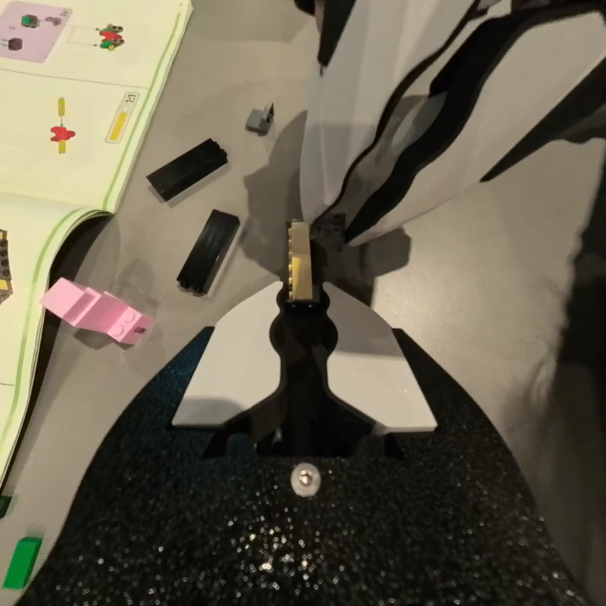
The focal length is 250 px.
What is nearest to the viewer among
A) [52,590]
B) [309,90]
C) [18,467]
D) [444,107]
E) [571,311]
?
[52,590]

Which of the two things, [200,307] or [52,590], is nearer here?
[52,590]

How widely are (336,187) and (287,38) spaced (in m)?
0.203

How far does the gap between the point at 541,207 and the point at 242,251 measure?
198 mm

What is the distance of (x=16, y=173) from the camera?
0.158 metres

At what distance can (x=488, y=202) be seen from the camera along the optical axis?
169mm

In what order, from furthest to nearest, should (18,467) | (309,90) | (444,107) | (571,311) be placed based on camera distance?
(309,90), (571,311), (18,467), (444,107)

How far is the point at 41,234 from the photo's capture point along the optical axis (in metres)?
0.125

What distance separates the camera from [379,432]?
2.48 inches

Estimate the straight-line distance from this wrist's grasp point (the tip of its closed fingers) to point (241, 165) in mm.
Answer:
97

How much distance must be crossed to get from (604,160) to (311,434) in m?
0.274

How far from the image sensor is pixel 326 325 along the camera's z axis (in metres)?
0.101

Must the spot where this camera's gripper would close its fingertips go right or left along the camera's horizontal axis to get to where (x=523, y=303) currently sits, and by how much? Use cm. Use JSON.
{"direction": "right", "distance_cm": 13.0}

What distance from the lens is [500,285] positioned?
153mm

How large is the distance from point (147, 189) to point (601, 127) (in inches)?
12.92

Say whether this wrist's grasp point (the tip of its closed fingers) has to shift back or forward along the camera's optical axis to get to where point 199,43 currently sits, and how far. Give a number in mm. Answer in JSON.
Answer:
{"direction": "forward", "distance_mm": 56}

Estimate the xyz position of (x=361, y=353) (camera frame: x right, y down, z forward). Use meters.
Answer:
(0.019, 0.017, 0.084)

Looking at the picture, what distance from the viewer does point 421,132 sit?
0.106 metres

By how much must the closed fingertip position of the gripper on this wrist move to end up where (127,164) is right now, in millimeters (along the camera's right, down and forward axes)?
(-113, -81, 20)

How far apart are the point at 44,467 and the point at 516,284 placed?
0.268m

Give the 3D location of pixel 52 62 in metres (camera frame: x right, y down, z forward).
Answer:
(-0.183, -0.176, 0.186)

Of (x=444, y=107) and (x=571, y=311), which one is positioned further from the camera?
(x=571, y=311)

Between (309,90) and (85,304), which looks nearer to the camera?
(85,304)

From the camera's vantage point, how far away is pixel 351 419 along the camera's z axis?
68 mm

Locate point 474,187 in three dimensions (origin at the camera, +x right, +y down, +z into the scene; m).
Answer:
(0.116, -0.078, 0.171)

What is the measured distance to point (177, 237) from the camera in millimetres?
154

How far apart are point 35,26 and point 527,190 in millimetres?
383
